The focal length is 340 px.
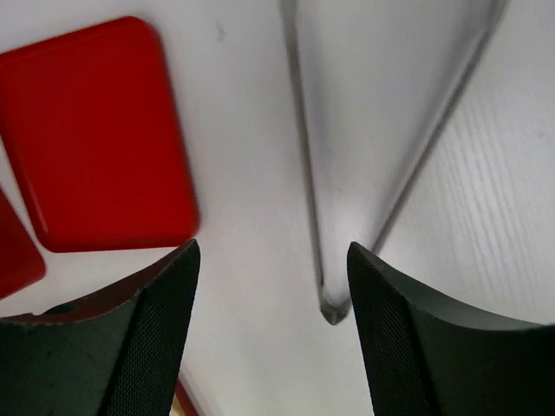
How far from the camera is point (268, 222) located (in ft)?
0.91

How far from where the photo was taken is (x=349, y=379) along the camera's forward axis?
0.30 metres

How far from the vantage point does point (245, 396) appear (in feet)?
1.11

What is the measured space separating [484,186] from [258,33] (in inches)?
7.42

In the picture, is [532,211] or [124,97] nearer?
[532,211]

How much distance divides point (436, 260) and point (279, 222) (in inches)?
4.79

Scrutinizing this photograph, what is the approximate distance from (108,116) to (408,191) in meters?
0.25

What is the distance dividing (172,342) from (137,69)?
238mm

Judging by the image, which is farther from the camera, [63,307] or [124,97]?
[124,97]

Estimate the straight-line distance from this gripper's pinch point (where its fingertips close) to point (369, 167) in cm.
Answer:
12.5

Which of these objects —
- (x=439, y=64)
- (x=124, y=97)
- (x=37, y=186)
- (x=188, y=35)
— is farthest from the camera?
(x=37, y=186)

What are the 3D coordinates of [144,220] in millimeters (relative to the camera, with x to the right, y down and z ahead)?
(-123, 12, 309)

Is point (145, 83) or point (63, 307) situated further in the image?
point (145, 83)

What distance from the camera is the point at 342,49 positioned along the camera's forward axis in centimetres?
22.8

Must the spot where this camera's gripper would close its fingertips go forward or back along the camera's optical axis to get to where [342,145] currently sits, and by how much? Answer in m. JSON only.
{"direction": "forward", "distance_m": 0.095}

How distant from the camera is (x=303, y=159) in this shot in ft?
0.84

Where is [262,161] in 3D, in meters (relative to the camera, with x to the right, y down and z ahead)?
(-0.013, -0.036, 0.265)

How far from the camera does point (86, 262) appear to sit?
347 mm

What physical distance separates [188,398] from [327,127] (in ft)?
1.00

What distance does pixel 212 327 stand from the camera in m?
0.32

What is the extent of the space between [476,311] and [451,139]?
177 millimetres

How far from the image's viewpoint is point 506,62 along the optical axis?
8.06 inches

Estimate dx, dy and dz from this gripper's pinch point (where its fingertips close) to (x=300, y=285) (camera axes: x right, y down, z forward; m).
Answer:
(0.021, 0.048, 0.136)

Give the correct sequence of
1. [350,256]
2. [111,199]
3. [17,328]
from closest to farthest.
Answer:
[17,328], [350,256], [111,199]

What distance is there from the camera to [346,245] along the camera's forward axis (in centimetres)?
26.5

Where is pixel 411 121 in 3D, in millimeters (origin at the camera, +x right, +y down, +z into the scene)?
(90, -58, 228)

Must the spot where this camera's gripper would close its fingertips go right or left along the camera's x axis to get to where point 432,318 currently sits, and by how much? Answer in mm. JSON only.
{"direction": "right", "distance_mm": 34}
